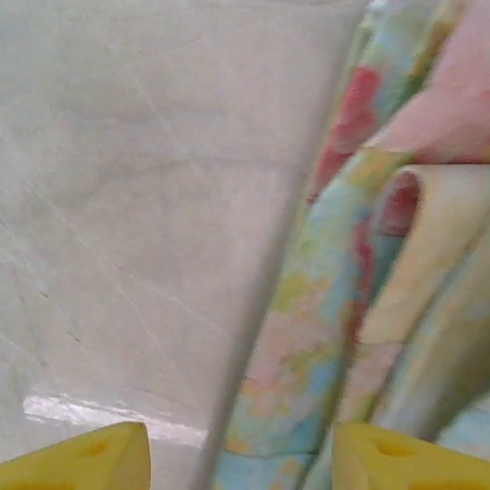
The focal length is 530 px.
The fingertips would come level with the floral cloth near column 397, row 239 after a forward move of 73mm.
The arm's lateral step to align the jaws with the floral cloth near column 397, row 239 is 47mm to the right.
